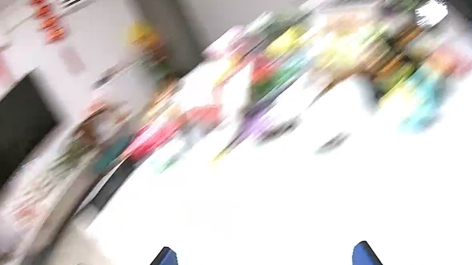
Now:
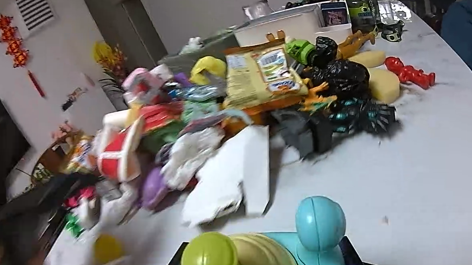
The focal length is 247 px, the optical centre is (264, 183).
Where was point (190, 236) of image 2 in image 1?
[304, 158]
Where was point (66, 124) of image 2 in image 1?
[103, 98]
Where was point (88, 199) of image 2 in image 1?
[174, 141]
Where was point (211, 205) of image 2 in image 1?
[325, 133]
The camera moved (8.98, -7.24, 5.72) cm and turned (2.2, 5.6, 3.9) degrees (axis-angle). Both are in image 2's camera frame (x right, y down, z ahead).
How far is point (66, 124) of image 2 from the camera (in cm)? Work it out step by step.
Same point in image 1: (103, 98)
Lens distortion: too large to triangulate
Depth ≈ 193.7 cm
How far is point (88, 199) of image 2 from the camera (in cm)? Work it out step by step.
Same point in image 1: (174, 141)
Lens distortion: too large to triangulate
Depth ≈ 32.8 cm
